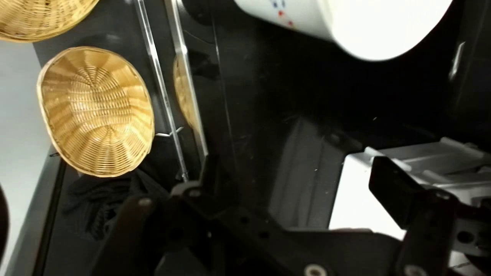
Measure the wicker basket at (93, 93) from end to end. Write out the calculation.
Actual size ≈ 22.7 cm
Edge pixels: (76, 47), (119, 175)
Size in pixels = sqrt((119 - 76)^2 + (175 - 47)^2) = 135 px
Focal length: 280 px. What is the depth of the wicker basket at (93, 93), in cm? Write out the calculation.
Distance = focal length * actual size / size in pixels = 280 * 22.7 / 135 = 47.1 cm
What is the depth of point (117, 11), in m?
0.455
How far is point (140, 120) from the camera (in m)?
0.522
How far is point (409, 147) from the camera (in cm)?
39.7
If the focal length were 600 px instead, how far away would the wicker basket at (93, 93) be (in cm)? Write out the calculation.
Distance = focal length * actual size / size in pixels = 600 * 22.7 / 135 = 100.9 cm
